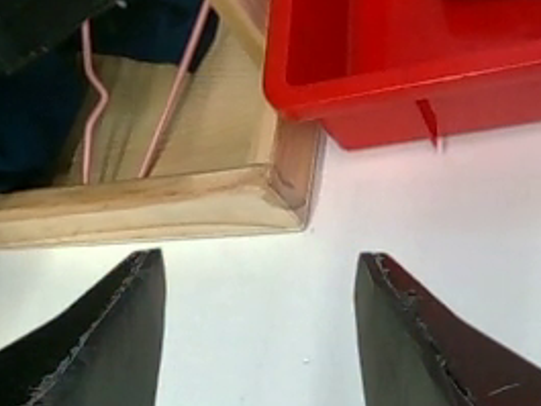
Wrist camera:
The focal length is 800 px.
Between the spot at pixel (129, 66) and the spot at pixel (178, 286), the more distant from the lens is the spot at pixel (129, 66).
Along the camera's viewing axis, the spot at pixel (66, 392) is 9 centimetres out.
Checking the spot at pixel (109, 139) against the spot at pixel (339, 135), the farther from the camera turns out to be the spot at pixel (109, 139).
